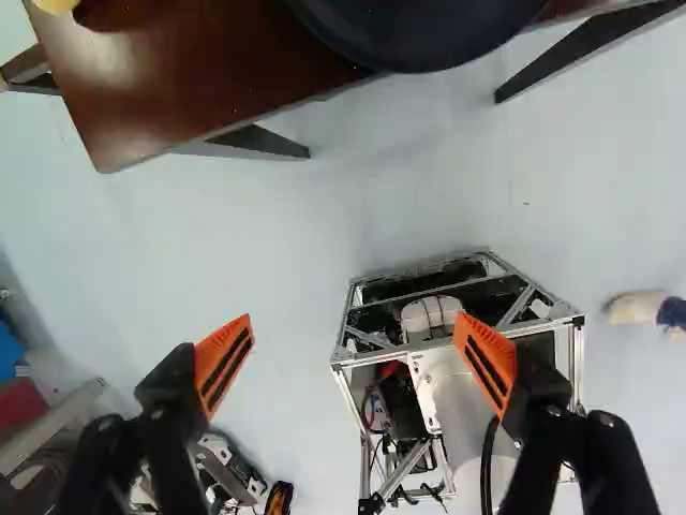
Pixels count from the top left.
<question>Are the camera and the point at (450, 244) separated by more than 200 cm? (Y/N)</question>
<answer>N</answer>
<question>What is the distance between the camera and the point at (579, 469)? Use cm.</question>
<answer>10.3 cm</answer>
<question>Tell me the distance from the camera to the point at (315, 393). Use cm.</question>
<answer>128.3 cm</answer>
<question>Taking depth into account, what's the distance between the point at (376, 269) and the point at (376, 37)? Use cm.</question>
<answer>83.5 cm</answer>
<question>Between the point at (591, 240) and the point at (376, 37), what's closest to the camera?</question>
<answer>the point at (376, 37)</answer>
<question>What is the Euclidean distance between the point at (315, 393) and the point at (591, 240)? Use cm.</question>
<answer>132.5 cm</answer>
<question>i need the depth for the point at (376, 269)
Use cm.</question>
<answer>101.1 cm</answer>
